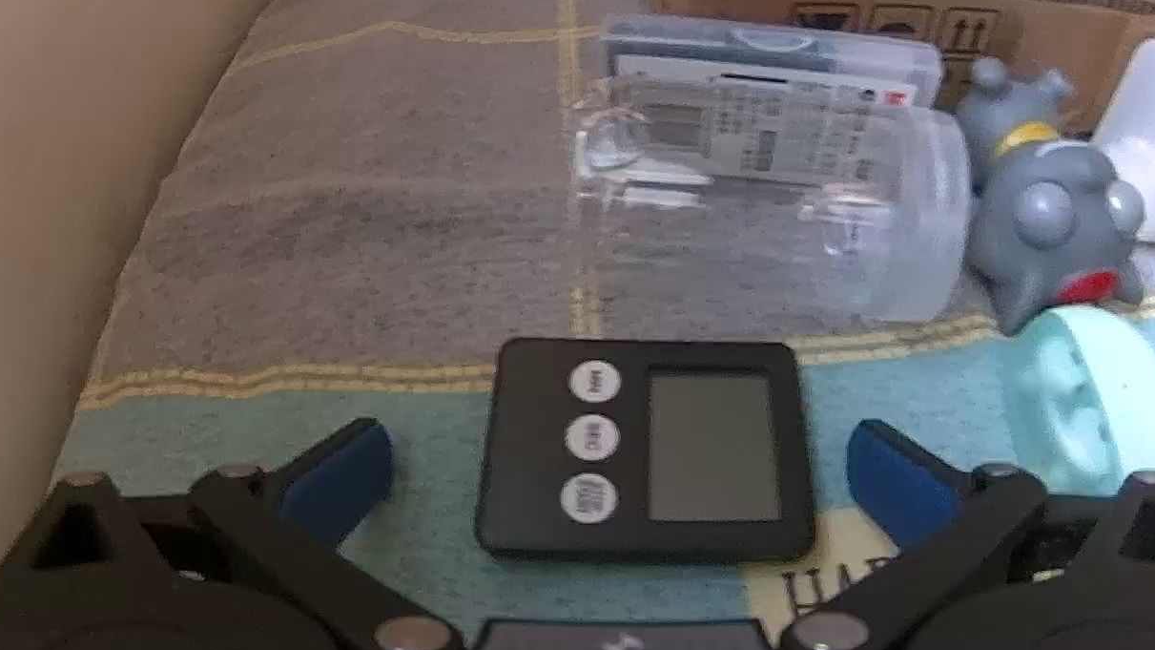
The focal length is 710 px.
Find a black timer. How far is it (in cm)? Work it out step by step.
Pixel: (621, 450)
Opposite edges: (485, 447), (807, 454)
Size in the image = √((807 − 485)² + (454 − 447)²) = 322 px
Real size ≈ 6.8 cm
Distance = focal length × real size / size in the image = 710 × 6.8 / 322 = 15.0 cm
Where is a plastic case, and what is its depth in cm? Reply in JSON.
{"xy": [716, 221], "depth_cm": 17.8}
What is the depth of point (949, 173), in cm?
14.2
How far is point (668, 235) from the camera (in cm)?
18.5
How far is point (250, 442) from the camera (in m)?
0.151
